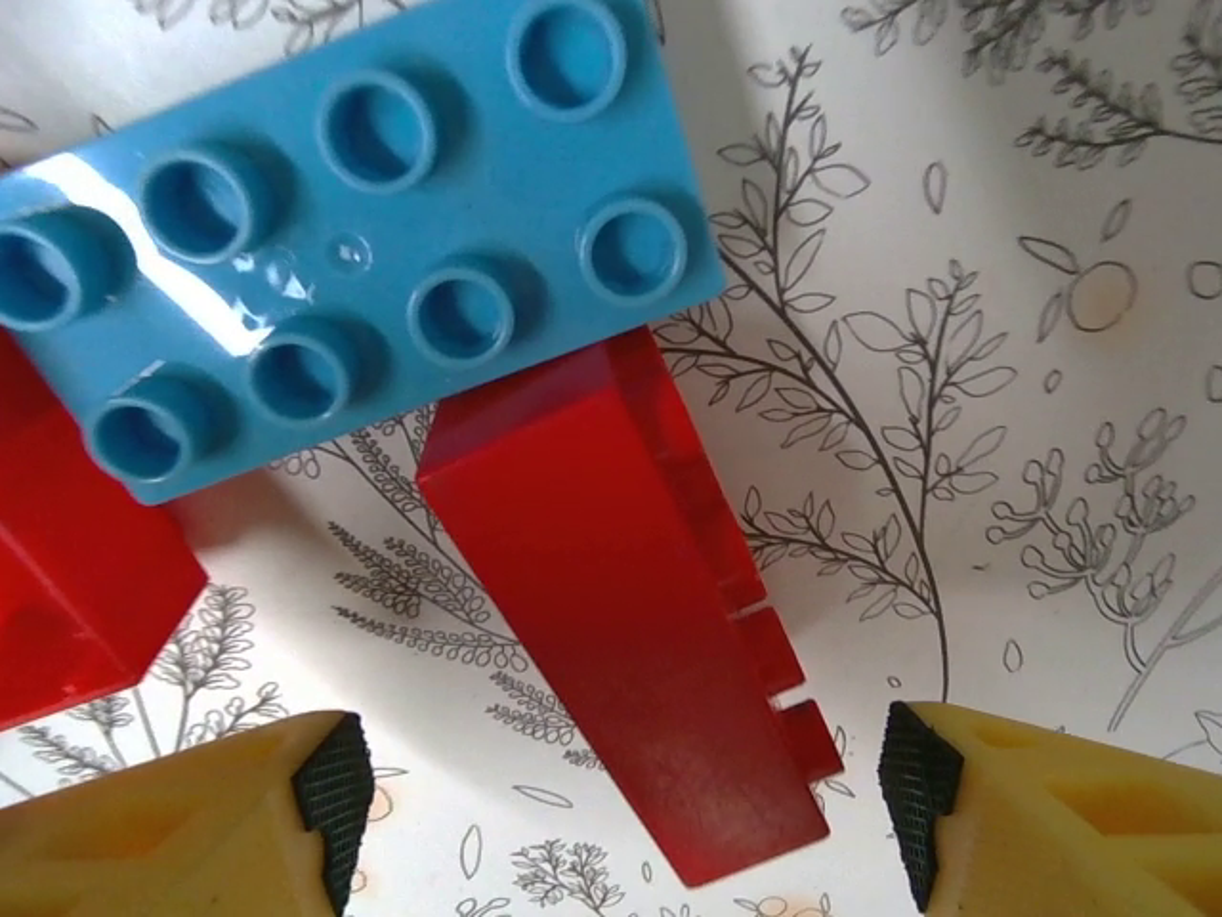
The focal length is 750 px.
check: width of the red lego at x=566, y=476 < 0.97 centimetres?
no
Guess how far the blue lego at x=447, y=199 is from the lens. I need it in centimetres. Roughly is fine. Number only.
6
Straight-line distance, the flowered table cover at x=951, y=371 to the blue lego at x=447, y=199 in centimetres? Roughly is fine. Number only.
7
